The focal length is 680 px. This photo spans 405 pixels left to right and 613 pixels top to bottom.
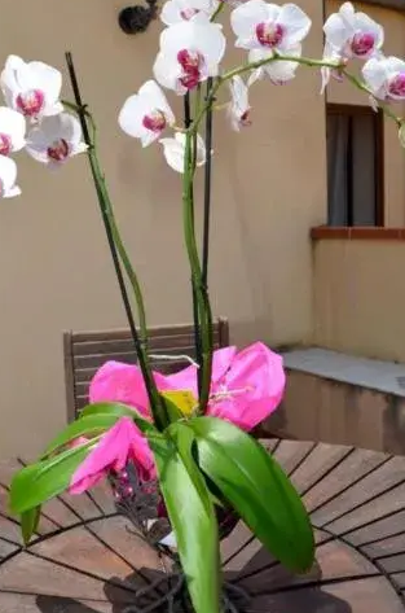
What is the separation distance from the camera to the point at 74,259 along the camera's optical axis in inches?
132

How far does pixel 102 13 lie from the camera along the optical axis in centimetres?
330

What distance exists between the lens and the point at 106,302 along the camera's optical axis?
344 centimetres

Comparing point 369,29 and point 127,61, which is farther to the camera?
point 127,61

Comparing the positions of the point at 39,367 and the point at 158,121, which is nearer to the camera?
the point at 158,121

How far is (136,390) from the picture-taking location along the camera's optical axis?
125cm

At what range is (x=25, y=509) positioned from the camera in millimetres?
1091

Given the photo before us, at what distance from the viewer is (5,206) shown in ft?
10.3

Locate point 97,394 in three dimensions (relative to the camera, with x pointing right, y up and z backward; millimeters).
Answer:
(-196, -164, -1267)

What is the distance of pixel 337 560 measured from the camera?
4.75ft

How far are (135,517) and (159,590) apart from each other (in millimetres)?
289

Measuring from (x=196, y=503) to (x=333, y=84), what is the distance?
4793 mm

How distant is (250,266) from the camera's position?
3.93 meters

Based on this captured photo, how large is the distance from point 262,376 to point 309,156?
3.16 m

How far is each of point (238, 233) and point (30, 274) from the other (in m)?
1.23

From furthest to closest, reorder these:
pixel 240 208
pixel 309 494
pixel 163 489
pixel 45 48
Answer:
pixel 240 208 > pixel 45 48 > pixel 309 494 > pixel 163 489

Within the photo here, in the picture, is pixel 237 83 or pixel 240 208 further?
pixel 240 208

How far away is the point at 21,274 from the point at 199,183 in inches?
43.1

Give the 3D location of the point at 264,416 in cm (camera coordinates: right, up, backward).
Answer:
(11, -19, -120)

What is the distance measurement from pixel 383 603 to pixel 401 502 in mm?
408

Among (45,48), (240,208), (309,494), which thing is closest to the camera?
(309,494)

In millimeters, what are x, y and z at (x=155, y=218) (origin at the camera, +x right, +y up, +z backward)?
(-246, 464, -3561)

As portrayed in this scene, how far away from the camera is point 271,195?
13.0 ft
